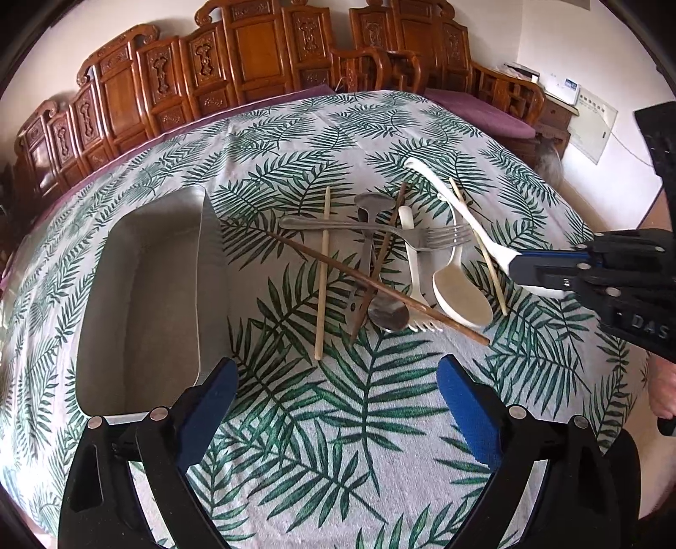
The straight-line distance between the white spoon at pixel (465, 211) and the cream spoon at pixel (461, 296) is 4.8 inches.
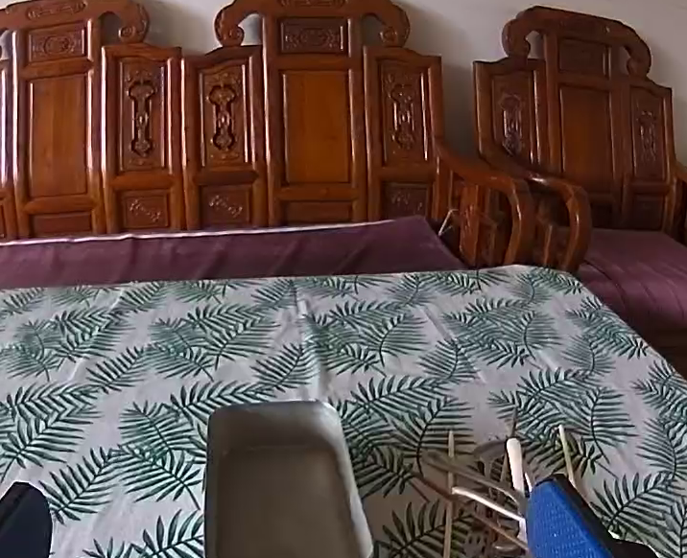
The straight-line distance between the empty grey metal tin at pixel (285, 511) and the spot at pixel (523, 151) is 55.0 inches.
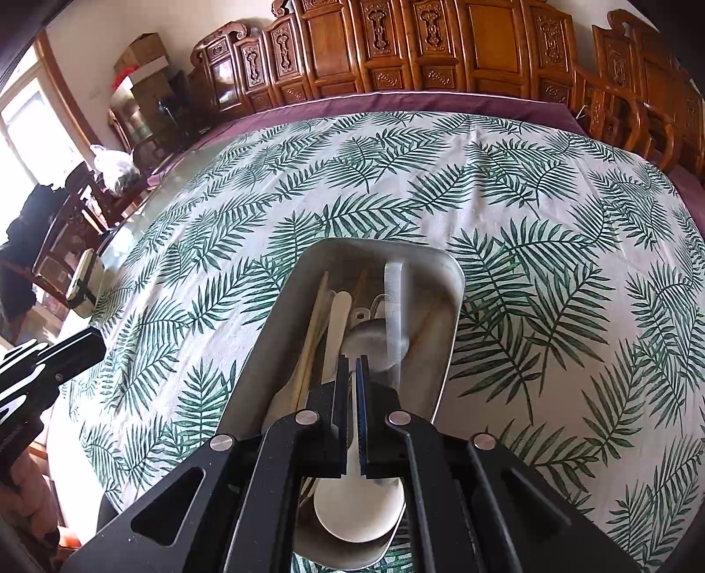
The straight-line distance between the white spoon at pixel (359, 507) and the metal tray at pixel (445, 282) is 6.4 inches.
